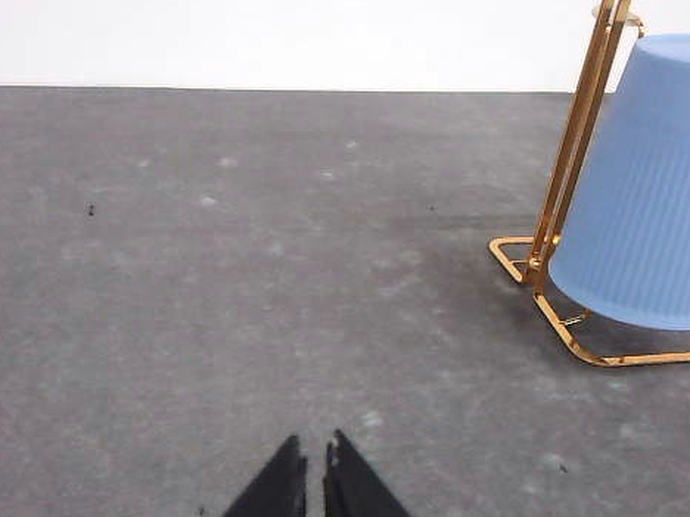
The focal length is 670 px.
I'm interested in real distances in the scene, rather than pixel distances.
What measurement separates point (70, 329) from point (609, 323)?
0.286 m

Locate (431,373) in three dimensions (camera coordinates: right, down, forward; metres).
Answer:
(0.042, 0.056, 0.324)

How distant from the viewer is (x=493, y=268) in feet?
1.377

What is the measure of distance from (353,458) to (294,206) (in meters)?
0.373

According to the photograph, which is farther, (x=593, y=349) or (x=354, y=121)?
(x=354, y=121)

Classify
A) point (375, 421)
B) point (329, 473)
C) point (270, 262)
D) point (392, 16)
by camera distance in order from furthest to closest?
1. point (392, 16)
2. point (270, 262)
3. point (375, 421)
4. point (329, 473)

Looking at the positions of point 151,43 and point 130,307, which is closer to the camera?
point 130,307

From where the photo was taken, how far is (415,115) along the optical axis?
0.672m

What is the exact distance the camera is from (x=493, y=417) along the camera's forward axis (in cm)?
30.1

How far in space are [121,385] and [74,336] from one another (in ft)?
0.155

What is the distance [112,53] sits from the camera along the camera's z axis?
674 mm

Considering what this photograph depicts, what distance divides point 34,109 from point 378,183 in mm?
329

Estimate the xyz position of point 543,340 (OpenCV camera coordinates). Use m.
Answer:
(0.104, 0.044, 0.355)

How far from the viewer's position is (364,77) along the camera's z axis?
0.726 meters

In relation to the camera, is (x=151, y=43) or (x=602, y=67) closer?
(x=602, y=67)

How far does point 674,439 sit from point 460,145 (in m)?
0.360

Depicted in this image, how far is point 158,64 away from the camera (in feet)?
2.246

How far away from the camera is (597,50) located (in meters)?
0.327

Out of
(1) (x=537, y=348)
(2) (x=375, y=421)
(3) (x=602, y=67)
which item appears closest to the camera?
(2) (x=375, y=421)

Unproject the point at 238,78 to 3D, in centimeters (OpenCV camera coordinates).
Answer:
(-11.1, -18.7, 70.5)

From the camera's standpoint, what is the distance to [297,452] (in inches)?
4.46

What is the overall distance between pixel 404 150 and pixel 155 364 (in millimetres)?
339

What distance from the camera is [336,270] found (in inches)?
15.88
